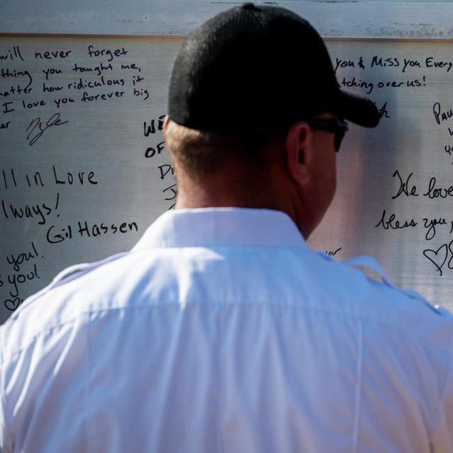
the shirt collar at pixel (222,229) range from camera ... 45 inches
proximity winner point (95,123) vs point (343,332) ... Point (343,332)
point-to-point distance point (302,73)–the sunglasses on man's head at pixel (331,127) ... 3 inches
